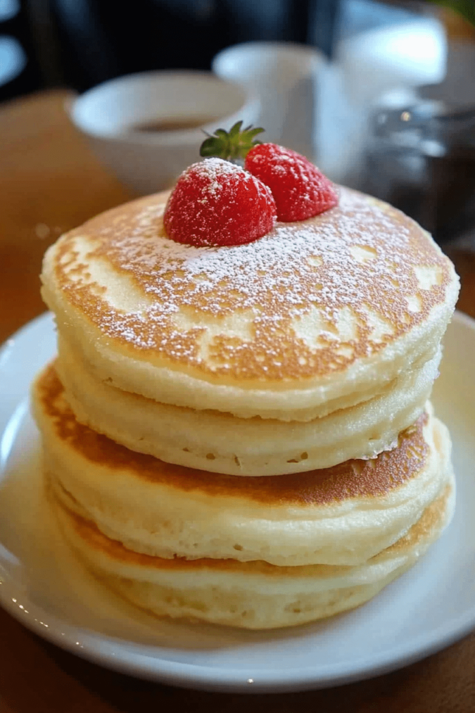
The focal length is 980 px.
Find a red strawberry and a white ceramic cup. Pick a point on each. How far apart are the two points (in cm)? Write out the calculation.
Red strawberry: at (218, 205), depth ≈ 27.2 cm
White ceramic cup: at (153, 106), depth ≈ 50.8 cm
Difference in the image plane ≈ 9.6 cm
Depth difference = 50.8 − 27.2 = 23.6 cm
Distance = √(difference in the image plane² + depth difference²) = √(9.6² + 23.6²) = 25.5 cm
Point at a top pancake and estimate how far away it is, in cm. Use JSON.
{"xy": [254, 308], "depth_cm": 25.6}
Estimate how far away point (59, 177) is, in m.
0.542
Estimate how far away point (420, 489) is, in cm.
26.7
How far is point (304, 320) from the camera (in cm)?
25.3
